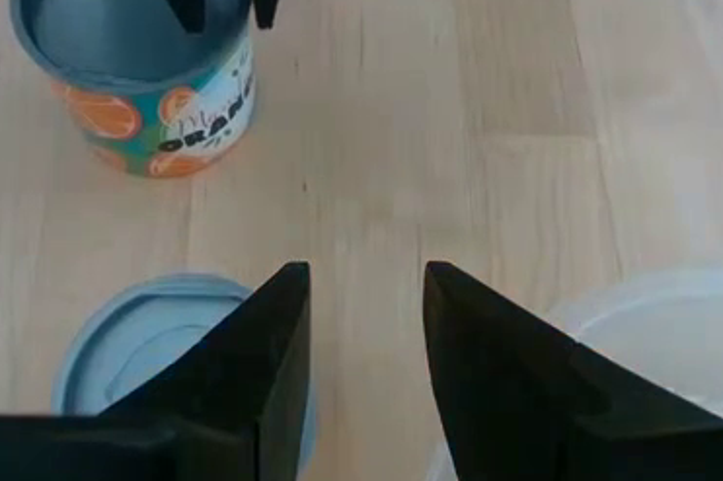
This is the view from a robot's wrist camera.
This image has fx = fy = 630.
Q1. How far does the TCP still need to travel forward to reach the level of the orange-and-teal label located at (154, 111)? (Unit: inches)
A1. 2.8in

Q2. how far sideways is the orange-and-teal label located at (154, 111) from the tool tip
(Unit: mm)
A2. Left: 51mm

